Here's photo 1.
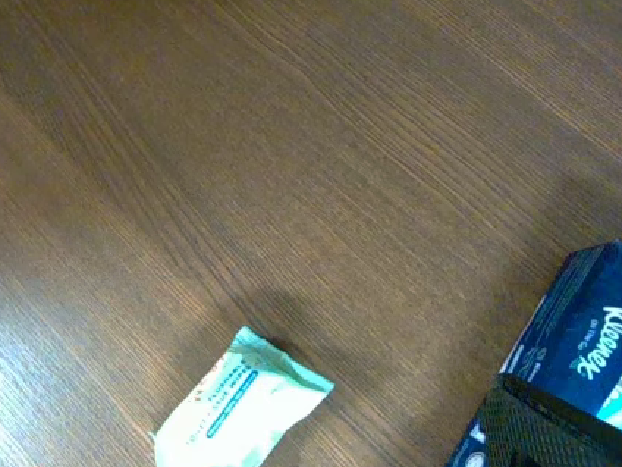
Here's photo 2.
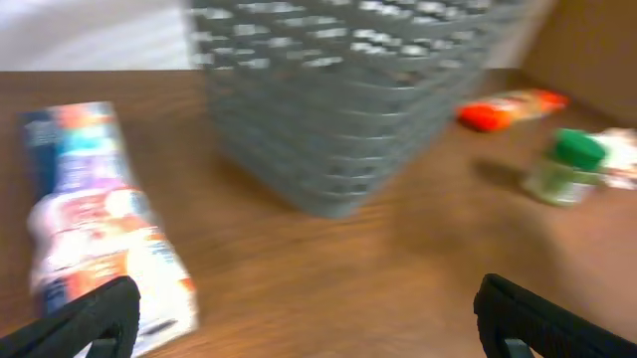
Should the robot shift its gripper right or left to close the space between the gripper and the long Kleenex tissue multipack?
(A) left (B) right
A

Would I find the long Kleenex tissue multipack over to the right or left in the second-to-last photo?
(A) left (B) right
B

